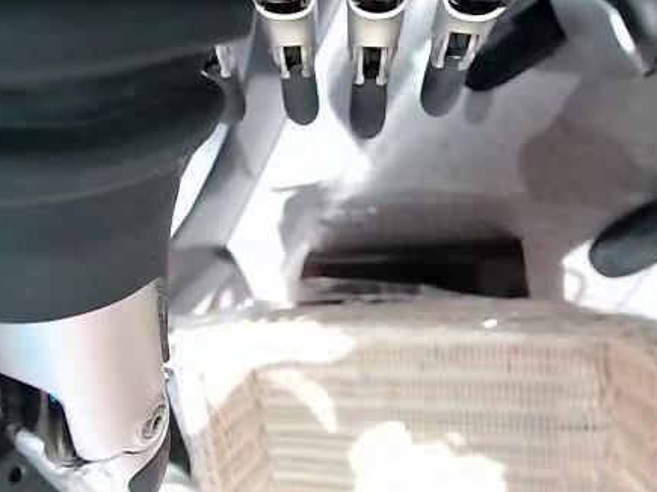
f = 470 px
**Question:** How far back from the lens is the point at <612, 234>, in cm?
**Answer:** Depth: 59.0 centimeters.

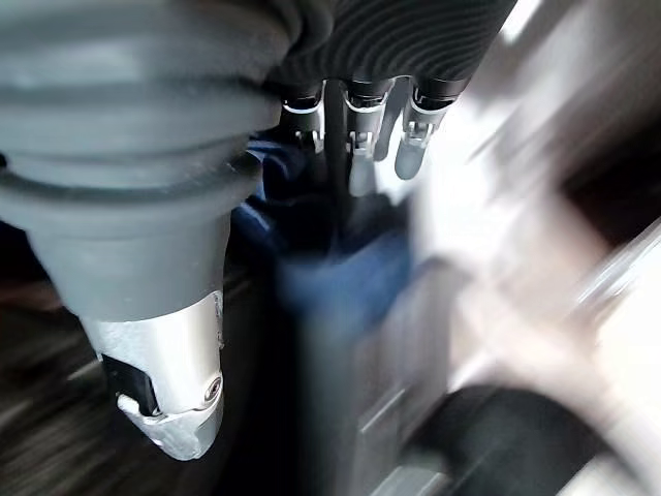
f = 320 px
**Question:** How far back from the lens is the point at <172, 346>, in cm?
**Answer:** Depth: 6.8 centimeters.

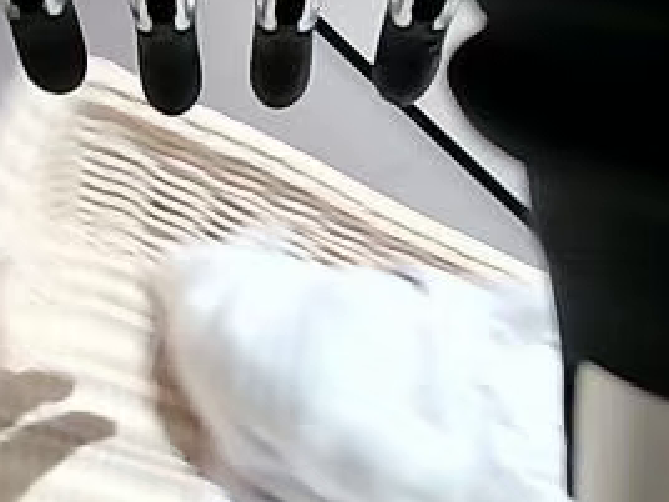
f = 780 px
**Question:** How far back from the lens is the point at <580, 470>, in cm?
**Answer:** Depth: 7.4 centimeters.

